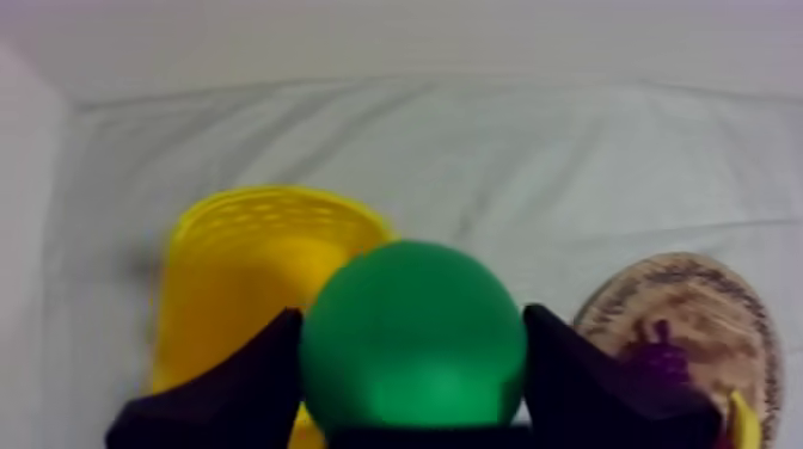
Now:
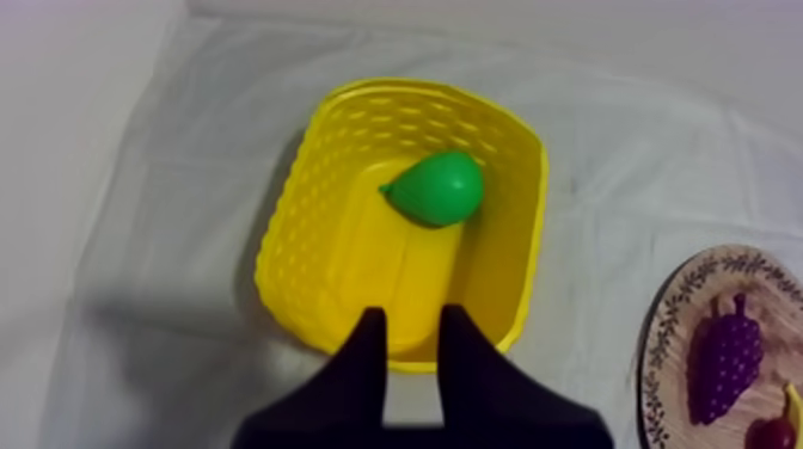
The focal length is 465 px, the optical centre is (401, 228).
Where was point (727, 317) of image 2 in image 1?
[646, 347]
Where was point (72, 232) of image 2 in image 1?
[23, 355]
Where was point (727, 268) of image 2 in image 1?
[651, 284]
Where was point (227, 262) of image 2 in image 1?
[150, 364]
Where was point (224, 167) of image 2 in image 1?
[129, 272]
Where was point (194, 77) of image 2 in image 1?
[88, 179]
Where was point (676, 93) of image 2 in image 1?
[587, 83]
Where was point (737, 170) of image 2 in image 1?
[666, 160]
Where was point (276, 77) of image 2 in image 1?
[158, 165]
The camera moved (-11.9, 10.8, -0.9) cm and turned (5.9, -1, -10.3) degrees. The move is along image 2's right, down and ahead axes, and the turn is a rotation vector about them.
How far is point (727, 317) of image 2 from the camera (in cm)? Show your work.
In image 1: (646, 347)
Lens distortion: too large to triangulate
Depth by eye ≈ 38.7 cm
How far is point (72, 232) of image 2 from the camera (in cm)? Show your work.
In image 1: (23, 355)
Lens distortion: too large to triangulate
Depth by eye ≈ 40.9 cm
